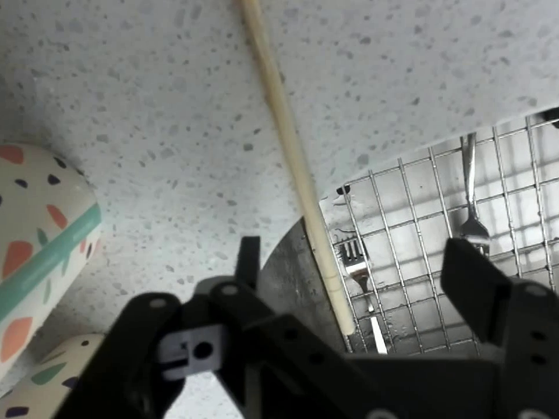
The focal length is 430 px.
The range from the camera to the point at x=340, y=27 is 0.144 m.
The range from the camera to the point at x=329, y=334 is 0.440 m.
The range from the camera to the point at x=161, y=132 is 0.160 m.
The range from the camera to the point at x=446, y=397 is 0.085 m.
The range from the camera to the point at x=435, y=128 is 0.154 m.
